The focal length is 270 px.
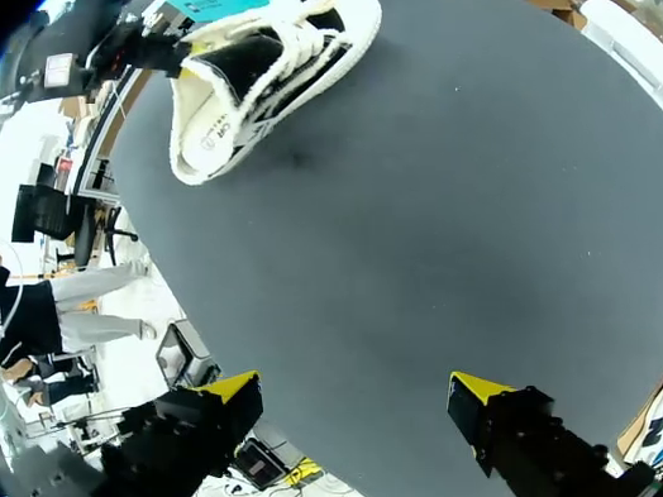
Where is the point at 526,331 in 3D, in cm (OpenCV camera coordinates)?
(17.1, 7.0, 17.8)

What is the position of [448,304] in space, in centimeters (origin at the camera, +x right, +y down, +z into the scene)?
(10.0, 4.6, 20.8)

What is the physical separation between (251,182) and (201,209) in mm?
88

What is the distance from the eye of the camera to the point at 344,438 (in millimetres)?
228

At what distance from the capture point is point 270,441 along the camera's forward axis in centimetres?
76.1

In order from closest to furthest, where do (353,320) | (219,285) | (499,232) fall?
1. (499,232)
2. (353,320)
3. (219,285)

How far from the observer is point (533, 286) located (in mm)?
180

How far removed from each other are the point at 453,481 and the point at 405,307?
209 mm

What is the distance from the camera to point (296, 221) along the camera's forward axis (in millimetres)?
268

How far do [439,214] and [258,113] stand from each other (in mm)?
173

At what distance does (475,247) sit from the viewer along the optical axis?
20.4 cm

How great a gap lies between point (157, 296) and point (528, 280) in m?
1.95

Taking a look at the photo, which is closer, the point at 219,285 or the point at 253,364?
the point at 253,364

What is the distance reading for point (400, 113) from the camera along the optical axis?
23.9 cm

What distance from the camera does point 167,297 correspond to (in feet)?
4.84

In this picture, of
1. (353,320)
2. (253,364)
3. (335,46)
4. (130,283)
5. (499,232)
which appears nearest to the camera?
(335,46)

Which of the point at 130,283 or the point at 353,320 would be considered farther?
the point at 130,283

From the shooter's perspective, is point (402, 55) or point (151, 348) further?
point (151, 348)

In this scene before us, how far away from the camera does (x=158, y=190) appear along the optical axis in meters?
0.38

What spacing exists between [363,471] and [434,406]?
0.12 metres

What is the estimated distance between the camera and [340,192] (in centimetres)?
25.3

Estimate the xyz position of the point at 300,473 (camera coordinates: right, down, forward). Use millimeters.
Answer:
(-185, 1128, 984)

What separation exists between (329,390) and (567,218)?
0.29m
